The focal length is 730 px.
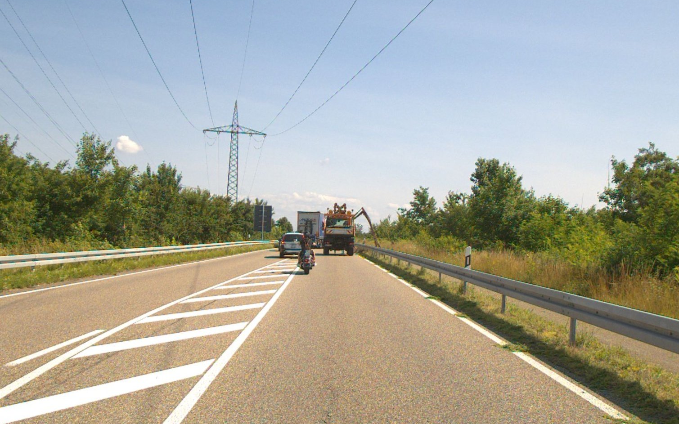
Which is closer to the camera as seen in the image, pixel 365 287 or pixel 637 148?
pixel 365 287

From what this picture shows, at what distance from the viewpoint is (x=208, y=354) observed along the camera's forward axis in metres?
9.04

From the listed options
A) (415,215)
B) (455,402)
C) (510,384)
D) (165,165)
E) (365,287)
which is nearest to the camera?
(455,402)

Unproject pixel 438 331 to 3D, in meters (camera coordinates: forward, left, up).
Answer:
(11.64, -1.58, -1.83)

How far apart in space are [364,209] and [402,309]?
44.8 metres

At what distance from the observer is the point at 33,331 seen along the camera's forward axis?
1076 cm

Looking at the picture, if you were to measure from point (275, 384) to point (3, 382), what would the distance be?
106 inches

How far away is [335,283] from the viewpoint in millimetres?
22554

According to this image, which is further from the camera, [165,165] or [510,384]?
[165,165]

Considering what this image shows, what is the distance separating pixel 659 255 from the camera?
18152mm

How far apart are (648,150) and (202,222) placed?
50.5 m

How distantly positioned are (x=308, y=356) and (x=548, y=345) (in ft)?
11.0

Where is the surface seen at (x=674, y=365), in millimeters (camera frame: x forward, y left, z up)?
(9762, -4500, -1971)

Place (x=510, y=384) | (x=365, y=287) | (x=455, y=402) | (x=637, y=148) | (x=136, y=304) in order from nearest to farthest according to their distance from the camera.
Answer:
(x=455, y=402) → (x=510, y=384) → (x=136, y=304) → (x=365, y=287) → (x=637, y=148)

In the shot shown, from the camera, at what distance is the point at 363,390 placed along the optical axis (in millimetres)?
7184

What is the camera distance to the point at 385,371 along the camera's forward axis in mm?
8081

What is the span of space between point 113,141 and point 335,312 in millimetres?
27301

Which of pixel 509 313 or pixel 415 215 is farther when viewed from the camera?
pixel 415 215

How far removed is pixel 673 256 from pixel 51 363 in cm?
1619

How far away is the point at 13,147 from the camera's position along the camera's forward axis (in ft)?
102

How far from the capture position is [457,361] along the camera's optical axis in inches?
347

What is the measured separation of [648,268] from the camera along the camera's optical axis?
1813 cm

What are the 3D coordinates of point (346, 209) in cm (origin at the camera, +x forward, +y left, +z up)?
(5649, -57, 15)
